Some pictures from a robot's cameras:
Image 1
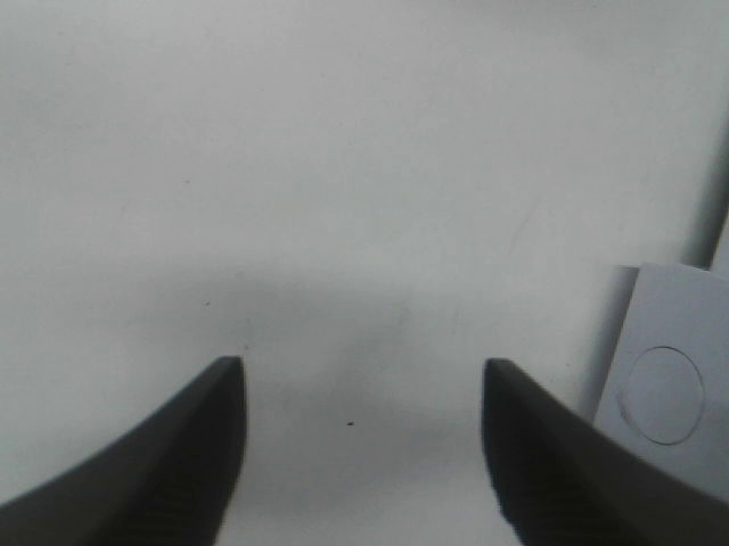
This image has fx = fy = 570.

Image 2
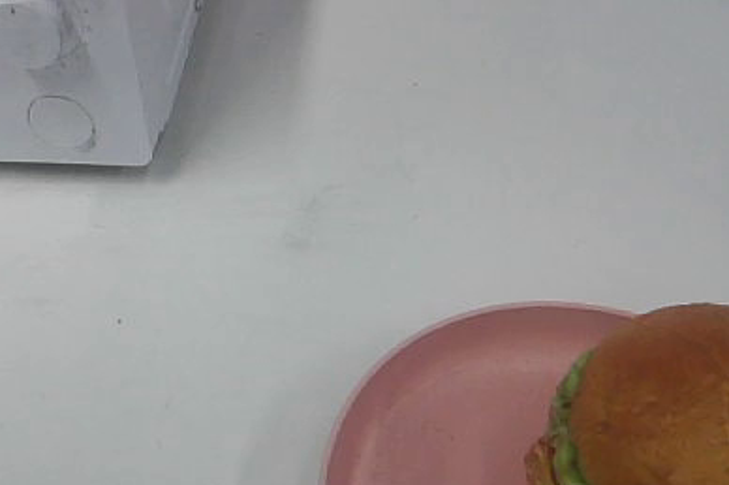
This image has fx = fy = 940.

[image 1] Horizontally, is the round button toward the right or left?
Right.
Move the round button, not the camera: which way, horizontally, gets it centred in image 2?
Right.
